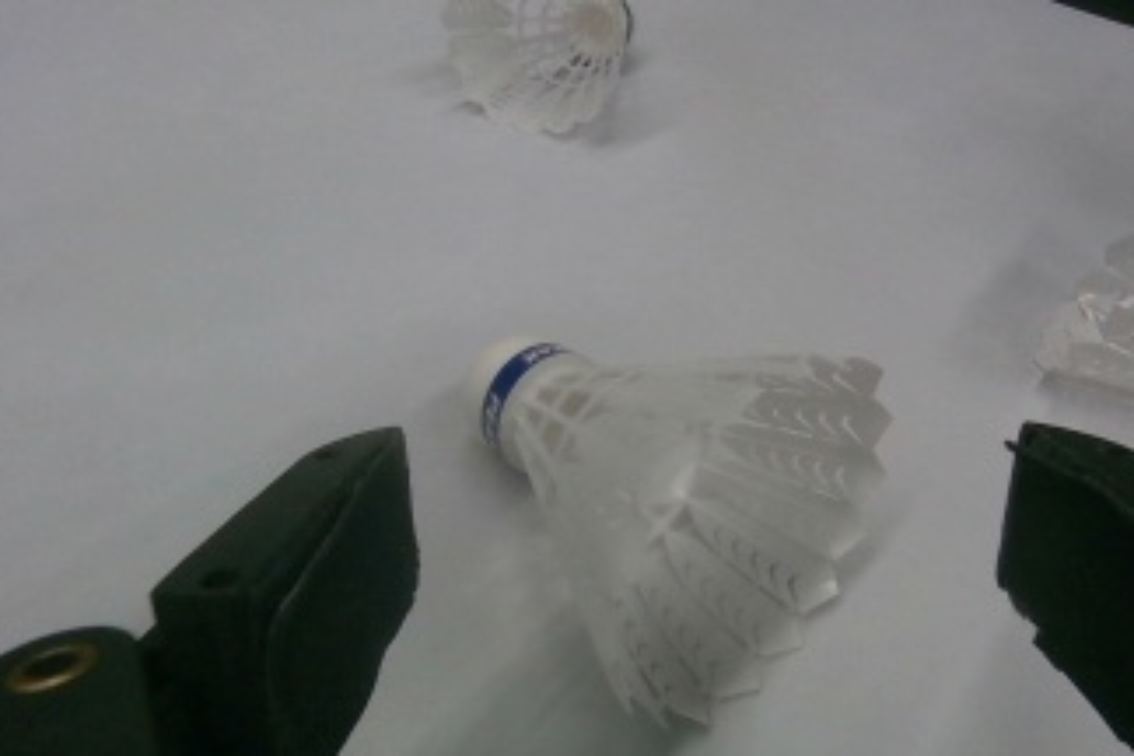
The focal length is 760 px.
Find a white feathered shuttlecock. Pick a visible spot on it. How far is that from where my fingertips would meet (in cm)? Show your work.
Where the fingertips would meet: at (699, 470), depth: about 11.4 cm
White feathered shuttlecock: at (691, 579), depth: about 14.9 cm
Ahead = object depth - fingertip depth = 14.9 - 11.4 = 3.5 cm
Right of the fingertips: about 0.1 cm
Down from the fingertips: about 2.4 cm
Distance = sqrt(ahead^2 + right^2 + down^2) = sqrt(3.5^2 + 0.1^2 + 2.4^2) = 4.2 cm
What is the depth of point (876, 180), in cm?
26.0
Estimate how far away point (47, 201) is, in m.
0.210
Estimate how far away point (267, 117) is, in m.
0.251
